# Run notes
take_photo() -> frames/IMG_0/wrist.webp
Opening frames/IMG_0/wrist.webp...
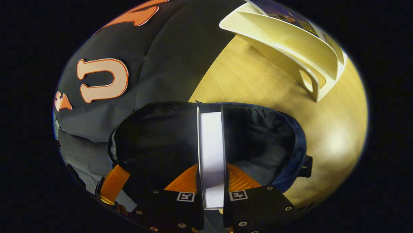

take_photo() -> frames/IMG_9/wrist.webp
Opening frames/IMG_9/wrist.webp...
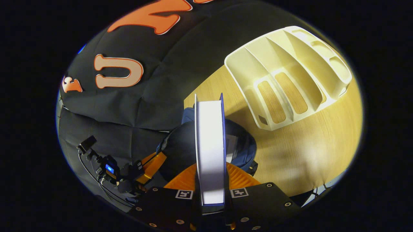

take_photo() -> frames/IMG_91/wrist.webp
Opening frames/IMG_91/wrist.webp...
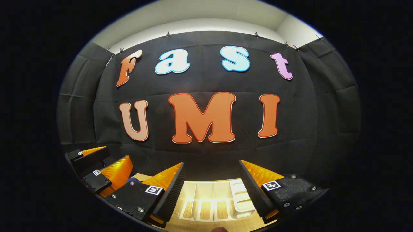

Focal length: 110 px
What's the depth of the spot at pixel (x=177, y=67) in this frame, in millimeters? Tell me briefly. 513 millimetres or so.
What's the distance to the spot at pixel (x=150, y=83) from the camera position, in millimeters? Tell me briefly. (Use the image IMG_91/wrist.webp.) Looks like 520 millimetres.
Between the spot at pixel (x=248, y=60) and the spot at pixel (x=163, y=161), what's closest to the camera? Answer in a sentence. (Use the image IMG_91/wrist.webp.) That would be the spot at pixel (x=248, y=60).
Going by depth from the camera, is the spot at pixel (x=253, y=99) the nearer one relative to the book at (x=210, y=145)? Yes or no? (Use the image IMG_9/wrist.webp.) no
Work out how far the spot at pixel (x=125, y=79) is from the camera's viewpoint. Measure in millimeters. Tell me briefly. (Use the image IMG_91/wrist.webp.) Looks like 516 millimetres.
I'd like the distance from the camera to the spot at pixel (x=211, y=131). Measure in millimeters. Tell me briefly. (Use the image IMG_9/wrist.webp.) Around 126 millimetres.
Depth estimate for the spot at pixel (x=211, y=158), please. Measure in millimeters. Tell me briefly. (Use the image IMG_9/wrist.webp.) 120 millimetres from the camera.
